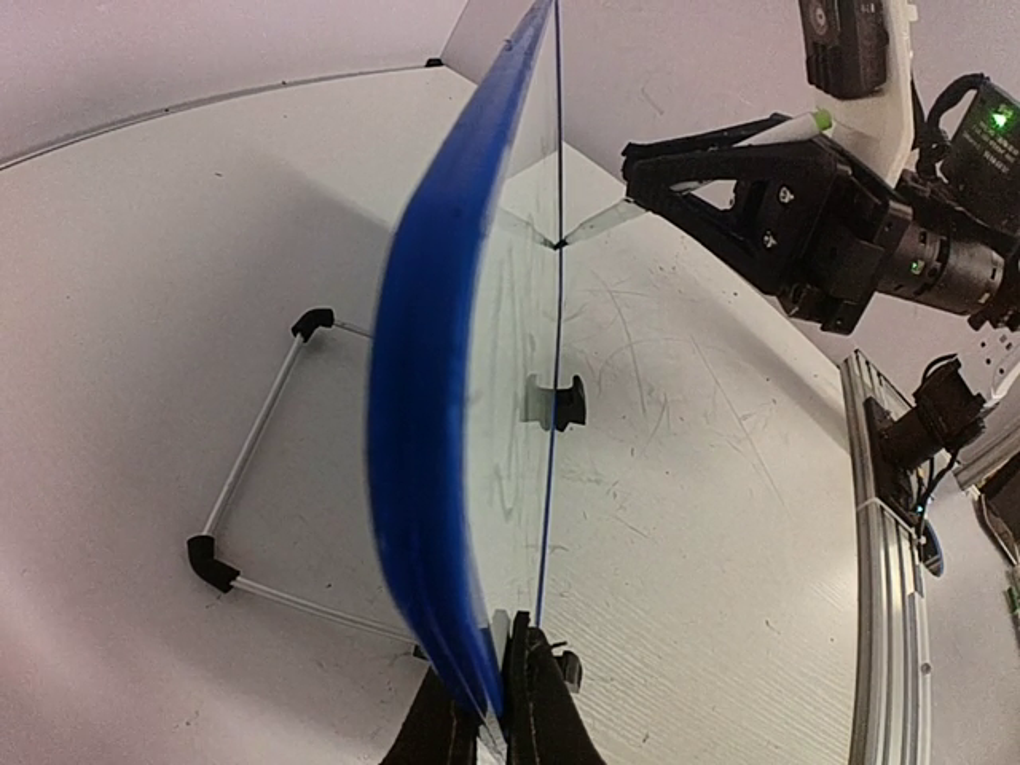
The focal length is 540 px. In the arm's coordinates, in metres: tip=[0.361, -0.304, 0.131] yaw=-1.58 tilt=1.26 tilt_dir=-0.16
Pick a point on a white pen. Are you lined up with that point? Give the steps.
White pen: pixel (799, 128)
Where the gripper would land, going straight down: (358, 719)
Offset right in the image ~ 0.094 m
Offset up in the image ~ 0.173 m
Image right, in the arm's axes = (cos(yaw), sin(yaw)) = (cos(-1.58), sin(-1.58)) = (-0.009, -1.000)
Image up, in the arm's axes = (-sin(yaw), cos(yaw)) = (1.000, -0.009)
Move = offset right * image right + offset up * image up = 0.094 * (-0.009, -1.000) + 0.173 * (1.000, -0.009) = (0.172, -0.096) m
Target = tip + move = (0.361, -0.304) + (0.172, -0.096) = (0.533, -0.400) m
Length of the move = sqrt(0.172**2 + (-0.096)**2) = 0.197 m
Lined up (within 0.02 m)? 0.197 >= 0.02, so no
